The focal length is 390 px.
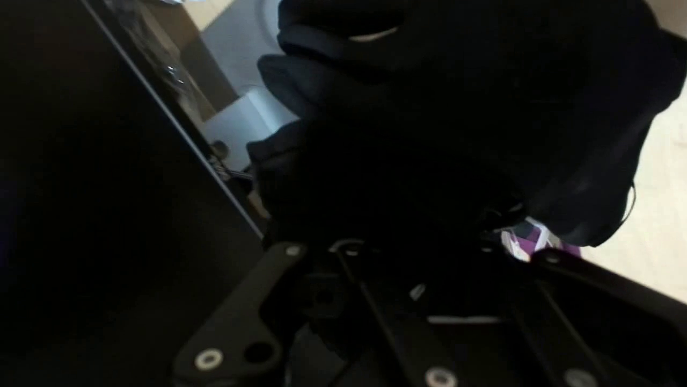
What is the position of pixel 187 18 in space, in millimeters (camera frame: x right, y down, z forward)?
(-193, -215, 481)

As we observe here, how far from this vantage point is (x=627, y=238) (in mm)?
415

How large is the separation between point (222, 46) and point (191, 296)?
0.299 meters

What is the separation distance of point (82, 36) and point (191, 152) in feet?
0.385

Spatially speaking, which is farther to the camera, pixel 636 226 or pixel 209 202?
pixel 636 226

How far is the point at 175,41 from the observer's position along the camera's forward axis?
1.676ft

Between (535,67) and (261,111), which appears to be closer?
(535,67)

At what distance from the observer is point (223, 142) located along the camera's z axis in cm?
52.1

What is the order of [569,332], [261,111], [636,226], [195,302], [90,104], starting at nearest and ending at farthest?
[569,332] < [90,104] < [195,302] < [636,226] < [261,111]

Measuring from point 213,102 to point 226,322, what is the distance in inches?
19.85

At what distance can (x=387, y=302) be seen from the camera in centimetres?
9.4

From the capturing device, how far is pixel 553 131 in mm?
134

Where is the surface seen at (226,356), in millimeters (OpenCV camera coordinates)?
(-25, 34, 83)

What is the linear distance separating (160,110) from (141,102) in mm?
16

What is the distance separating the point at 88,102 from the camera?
0.993 ft

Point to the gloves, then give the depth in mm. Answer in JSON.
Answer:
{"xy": [472, 107], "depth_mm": 136}

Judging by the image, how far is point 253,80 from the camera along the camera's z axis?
1.612ft

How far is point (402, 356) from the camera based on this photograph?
0.075 meters
